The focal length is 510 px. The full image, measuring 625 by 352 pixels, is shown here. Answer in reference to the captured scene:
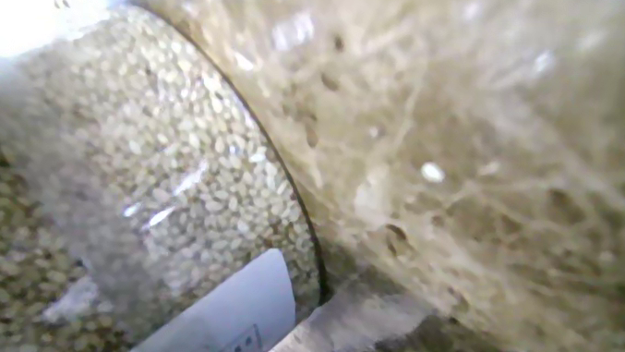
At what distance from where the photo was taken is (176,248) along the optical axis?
8.0 cm

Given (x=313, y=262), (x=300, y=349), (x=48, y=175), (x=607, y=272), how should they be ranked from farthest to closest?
(x=300, y=349)
(x=313, y=262)
(x=48, y=175)
(x=607, y=272)

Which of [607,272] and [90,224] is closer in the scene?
[607,272]

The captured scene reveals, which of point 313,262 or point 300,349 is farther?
point 300,349

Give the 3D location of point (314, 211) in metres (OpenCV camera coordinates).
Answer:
(0.000, 0.006, 0.091)

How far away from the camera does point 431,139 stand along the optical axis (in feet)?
0.20

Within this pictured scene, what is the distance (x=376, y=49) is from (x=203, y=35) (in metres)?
0.04

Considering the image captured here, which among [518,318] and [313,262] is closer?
[518,318]

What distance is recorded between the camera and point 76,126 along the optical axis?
7.7cm

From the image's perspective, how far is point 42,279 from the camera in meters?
0.07

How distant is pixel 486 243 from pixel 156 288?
0.163ft

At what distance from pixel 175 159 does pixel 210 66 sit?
0.02 metres

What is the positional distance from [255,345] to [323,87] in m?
0.05

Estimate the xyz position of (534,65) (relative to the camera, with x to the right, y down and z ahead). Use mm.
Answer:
(19, -9, 47)

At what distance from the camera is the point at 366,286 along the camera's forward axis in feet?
0.29

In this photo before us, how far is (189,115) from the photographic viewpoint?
0.09 metres

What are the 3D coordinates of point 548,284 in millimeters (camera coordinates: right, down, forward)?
(26, 12, 58)

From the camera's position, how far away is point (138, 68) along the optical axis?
0.09 meters

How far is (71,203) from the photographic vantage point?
2.89 inches

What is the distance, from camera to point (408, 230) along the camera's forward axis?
7.2cm

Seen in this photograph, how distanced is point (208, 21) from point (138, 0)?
0.080ft

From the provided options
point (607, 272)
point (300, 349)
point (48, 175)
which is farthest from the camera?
point (300, 349)

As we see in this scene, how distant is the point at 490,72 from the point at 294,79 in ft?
0.10
